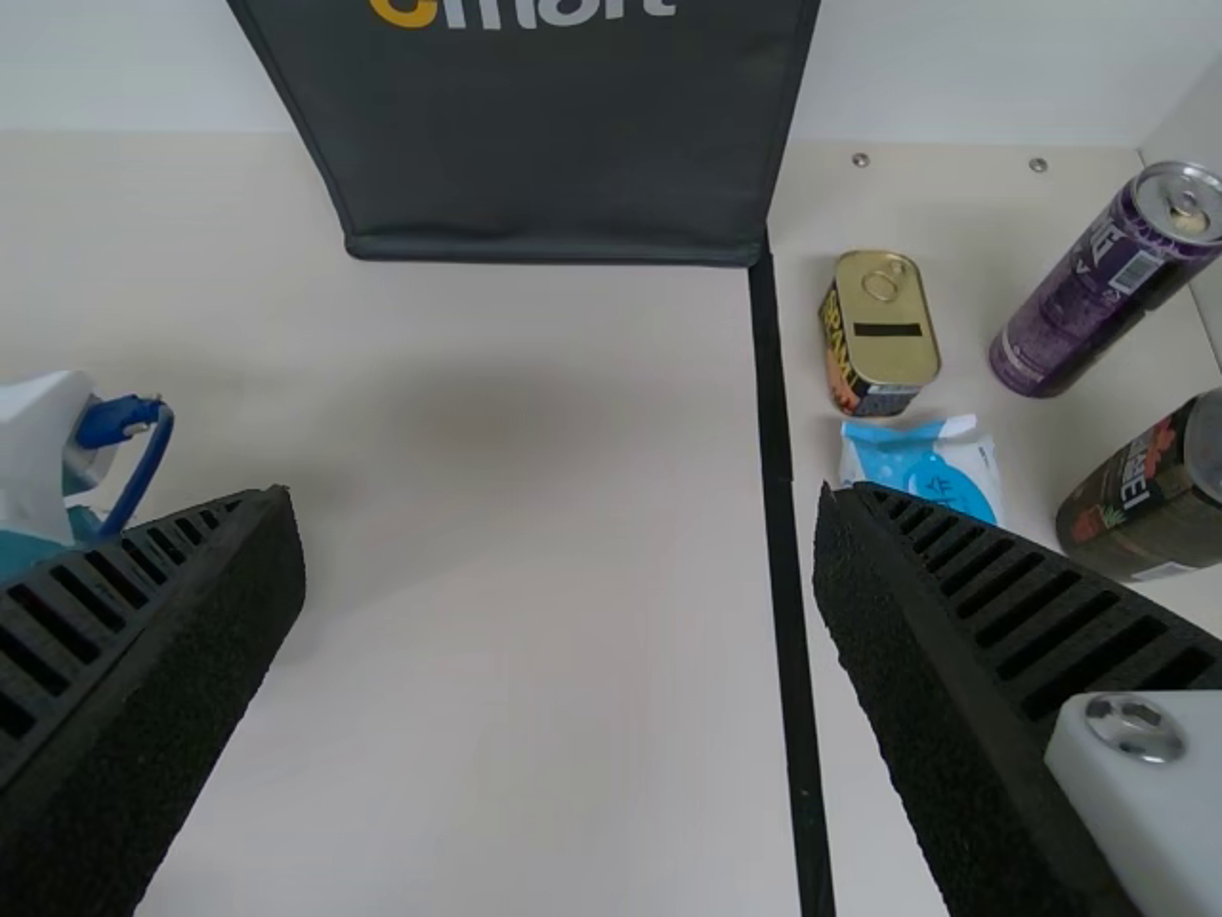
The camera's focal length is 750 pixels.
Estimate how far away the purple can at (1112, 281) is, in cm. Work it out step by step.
True size ≈ 5.5 cm
Opposite edges: (1077, 240), (1143, 317)
Apparent size = √((1143 − 1077)² + (317 − 240)²) = 101 px
Depth = focal length × true size ÷ apparent size = 750 × 5.5 ÷ 101 = 40.8 cm
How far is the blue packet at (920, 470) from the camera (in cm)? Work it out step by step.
True size ≈ 8.5 cm
Opposite edges: (841, 470), (997, 470)
Apparent size = 997 − 841 = 156 px
Depth = focal length × true size ÷ apparent size = 750 × 8.5 ÷ 156 = 40.9 cm
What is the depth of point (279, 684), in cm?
41.6
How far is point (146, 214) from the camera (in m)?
0.553
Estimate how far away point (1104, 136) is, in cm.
59.3
